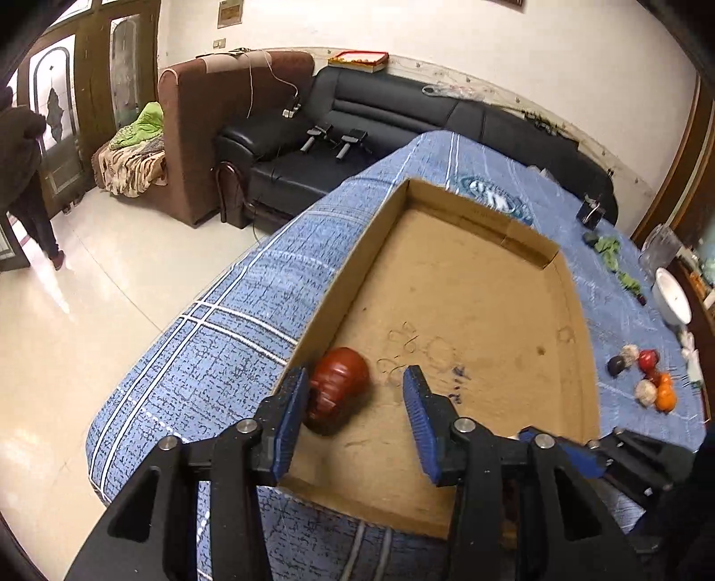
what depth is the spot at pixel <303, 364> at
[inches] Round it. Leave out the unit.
5
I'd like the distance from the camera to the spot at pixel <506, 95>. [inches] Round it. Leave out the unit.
40
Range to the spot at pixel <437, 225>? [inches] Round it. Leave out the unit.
11
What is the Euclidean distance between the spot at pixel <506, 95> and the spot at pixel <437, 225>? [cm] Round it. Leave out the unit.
146
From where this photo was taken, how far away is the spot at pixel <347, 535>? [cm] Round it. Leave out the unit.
10
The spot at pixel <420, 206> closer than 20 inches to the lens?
yes
